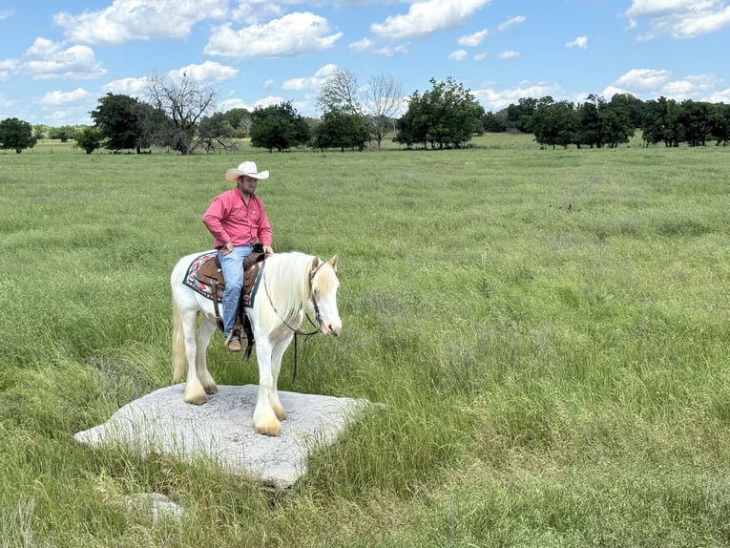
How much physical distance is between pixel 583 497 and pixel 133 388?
4.57 m

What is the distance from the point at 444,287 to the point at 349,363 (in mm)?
3442

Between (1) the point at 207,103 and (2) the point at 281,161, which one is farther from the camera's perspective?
(1) the point at 207,103

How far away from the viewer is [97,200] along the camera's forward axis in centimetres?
2026

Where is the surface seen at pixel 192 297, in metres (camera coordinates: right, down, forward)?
(-1.68, 0.23, 5.37)

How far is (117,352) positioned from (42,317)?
1347 mm

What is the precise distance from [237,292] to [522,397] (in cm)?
280

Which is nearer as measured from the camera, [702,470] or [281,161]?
[702,470]

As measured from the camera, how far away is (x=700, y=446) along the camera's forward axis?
4.35 meters

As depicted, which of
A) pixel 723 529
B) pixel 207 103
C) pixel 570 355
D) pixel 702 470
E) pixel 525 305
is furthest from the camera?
pixel 207 103

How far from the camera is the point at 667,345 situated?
6.40 metres

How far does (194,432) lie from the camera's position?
4647mm

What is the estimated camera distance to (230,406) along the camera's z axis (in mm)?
5389

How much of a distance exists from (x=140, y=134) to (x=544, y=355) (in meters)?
78.0

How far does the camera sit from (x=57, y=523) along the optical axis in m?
3.65

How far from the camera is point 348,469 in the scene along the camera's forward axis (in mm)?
4410

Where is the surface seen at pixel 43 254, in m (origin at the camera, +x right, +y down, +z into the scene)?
(-6.89, -0.42, 11.81)

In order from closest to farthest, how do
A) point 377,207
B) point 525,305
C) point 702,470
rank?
point 702,470
point 525,305
point 377,207

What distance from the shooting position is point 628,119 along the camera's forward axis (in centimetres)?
7772

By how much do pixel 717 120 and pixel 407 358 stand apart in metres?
85.9

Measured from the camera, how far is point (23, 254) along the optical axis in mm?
11666

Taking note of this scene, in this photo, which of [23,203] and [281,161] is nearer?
[23,203]

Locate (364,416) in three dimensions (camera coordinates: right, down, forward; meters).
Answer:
(-0.01, 1.27, 4.91)
